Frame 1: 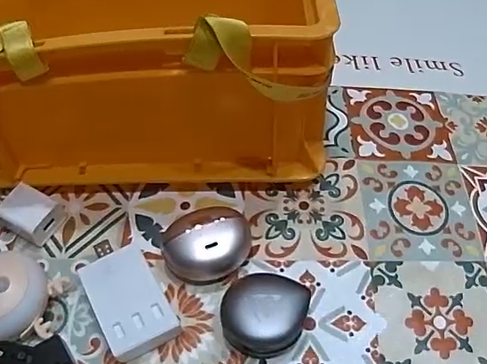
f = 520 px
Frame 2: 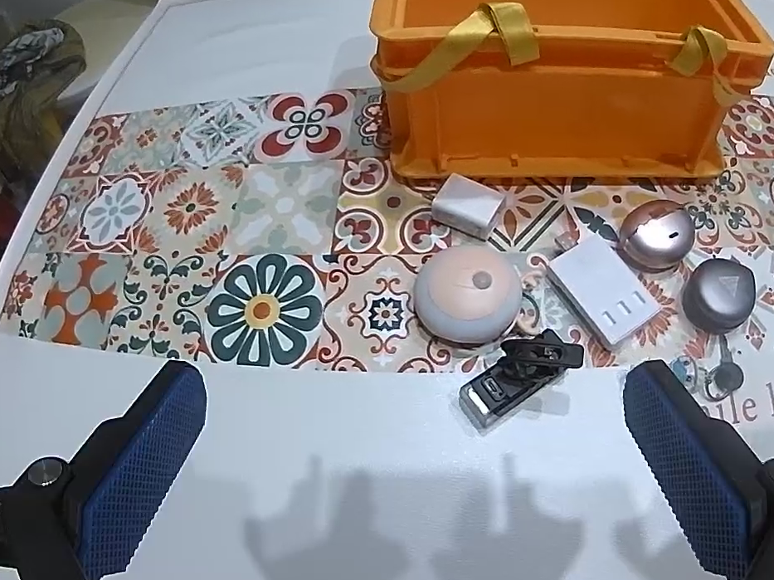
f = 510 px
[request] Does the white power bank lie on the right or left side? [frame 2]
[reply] Right
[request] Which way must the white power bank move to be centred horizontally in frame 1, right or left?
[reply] Right
